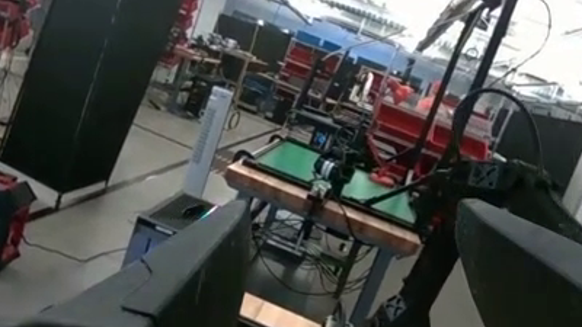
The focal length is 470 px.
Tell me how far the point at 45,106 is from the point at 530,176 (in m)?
3.143

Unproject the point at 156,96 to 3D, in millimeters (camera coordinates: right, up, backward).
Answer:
(-1685, 848, -5999)

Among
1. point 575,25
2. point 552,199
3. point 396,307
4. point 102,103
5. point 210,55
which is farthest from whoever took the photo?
point 210,55

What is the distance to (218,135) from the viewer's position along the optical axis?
354.7 centimetres

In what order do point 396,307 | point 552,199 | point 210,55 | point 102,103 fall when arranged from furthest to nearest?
point 210,55 → point 102,103 → point 396,307 → point 552,199

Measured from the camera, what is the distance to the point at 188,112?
6.017 metres

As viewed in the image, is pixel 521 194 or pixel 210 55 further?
pixel 210 55

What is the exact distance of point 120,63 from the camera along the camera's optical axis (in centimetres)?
305.6

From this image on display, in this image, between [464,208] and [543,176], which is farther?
[543,176]

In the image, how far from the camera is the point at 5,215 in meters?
2.052

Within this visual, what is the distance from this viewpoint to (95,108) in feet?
9.977

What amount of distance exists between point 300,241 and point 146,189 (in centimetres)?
142.4

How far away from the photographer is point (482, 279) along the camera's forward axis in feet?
0.306

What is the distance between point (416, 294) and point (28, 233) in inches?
97.93

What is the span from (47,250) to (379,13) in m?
4.132

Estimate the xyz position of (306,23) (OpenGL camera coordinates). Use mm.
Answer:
(185, 1643, -5464)

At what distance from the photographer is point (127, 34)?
9.838ft

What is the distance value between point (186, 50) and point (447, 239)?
17.282 ft

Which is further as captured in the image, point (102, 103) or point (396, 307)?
point (102, 103)

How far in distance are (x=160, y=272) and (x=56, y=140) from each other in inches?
131.27

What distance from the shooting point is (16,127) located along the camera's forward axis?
313.3cm

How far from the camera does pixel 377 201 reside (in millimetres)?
1842

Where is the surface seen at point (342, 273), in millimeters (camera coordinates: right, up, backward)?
(304, -640, -2761)
